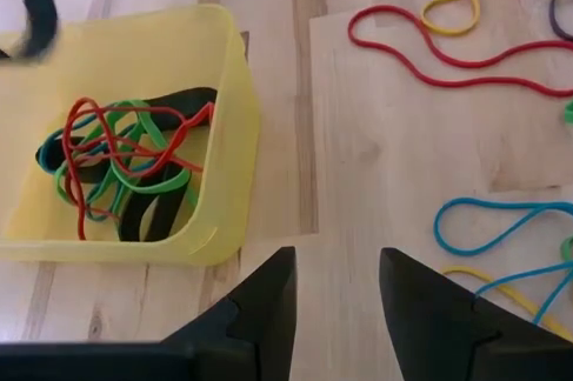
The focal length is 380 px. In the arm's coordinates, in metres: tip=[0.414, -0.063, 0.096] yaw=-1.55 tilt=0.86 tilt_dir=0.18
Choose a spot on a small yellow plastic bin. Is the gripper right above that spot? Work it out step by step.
Small yellow plastic bin: pixel (142, 57)
Spot straight below the gripper: (357, 318)
Error right in the picture ≈ -0.111 m
Error up in the picture ≈ 0.142 m
Picture right, in the arm's axes = (cos(yaw), sin(yaw)) = (cos(-1.55), sin(-1.55)) = (0.021, -1.000)
Picture up, in the arm's axes = (-sin(yaw), cos(yaw)) = (1.000, 0.021)
Move = error right × picture right + error up × picture up = -0.111 × (0.021, -1.000) + 0.142 × (1.000, 0.021) = (0.140, 0.114) m
Target = tip + move = (0.414, -0.063) + (0.140, 0.114) = (0.554, 0.051) m
Length of the move = √(0.140² + 0.114²) = 0.181 m
Lined up (within 0.02 m)? 0.181 ≥ 0.02, so no
